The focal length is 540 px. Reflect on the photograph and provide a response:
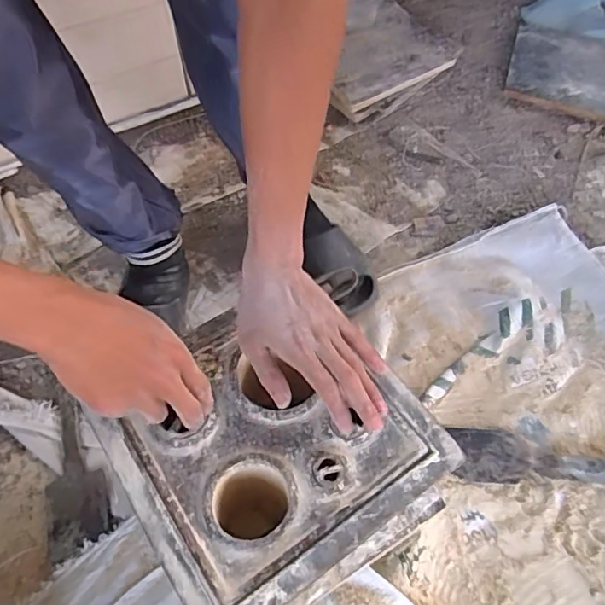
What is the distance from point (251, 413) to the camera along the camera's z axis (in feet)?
1.590

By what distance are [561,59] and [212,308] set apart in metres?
0.837

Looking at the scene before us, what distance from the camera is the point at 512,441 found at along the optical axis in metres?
0.665

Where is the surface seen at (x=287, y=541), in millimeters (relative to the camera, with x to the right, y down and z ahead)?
(-10, 184, 424)

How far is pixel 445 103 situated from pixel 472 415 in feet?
2.066

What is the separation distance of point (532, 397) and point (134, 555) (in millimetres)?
518

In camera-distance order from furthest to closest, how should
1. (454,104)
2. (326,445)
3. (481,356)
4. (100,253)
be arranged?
(454,104), (100,253), (481,356), (326,445)

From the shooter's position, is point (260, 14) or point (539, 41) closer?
point (260, 14)

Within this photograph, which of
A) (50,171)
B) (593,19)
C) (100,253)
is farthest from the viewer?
(593,19)

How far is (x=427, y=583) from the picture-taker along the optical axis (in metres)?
0.590

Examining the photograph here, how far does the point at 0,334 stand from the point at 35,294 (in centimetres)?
3.0

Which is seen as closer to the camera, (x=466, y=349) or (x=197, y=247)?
(x=466, y=349)

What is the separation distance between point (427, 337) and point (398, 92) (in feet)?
1.633

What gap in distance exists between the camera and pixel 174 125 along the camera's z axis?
1002mm

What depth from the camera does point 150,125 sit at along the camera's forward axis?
99.5 centimetres

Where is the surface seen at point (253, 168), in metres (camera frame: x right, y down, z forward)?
(-0.036, -0.101, 0.411)

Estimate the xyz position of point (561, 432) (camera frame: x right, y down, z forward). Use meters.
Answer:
(0.334, 0.166, 0.680)

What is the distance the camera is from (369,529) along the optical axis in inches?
16.68

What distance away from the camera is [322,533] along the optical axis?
42.5 cm

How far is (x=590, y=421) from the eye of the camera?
0.691 m

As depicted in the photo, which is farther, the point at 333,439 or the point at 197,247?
the point at 197,247

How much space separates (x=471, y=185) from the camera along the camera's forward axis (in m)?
0.920

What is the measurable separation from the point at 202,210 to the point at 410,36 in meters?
0.549
